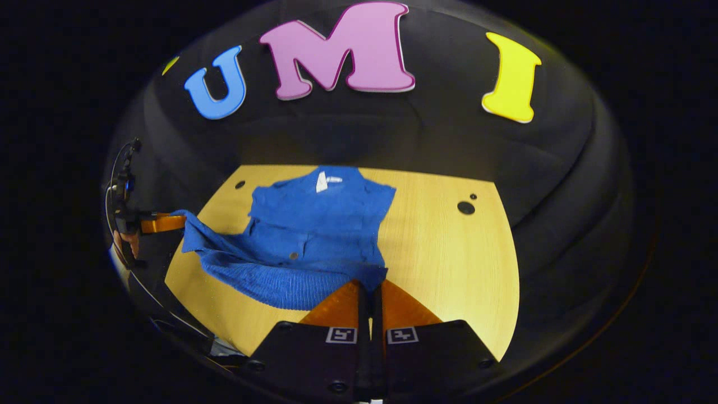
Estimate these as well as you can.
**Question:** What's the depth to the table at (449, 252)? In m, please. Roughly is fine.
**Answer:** 0.38 m

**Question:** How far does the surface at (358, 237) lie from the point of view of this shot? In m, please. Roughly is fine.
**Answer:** 0.45 m

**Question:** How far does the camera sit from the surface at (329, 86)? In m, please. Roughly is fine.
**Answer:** 0.33 m

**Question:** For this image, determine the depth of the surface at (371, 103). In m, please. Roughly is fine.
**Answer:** 0.36 m

